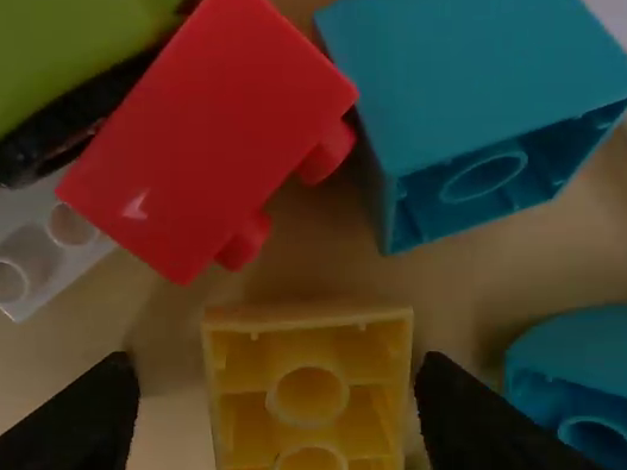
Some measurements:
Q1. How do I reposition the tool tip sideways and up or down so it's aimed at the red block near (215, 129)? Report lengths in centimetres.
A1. 0.7 centimeters left, then 5.8 centimeters up.

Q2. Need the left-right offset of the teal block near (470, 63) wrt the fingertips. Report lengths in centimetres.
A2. 2.5 centimeters right.

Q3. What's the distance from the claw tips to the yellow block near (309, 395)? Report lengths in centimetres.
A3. About 1.8 centimeters.

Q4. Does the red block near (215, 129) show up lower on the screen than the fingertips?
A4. No.

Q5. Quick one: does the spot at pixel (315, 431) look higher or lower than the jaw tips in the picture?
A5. Lower.

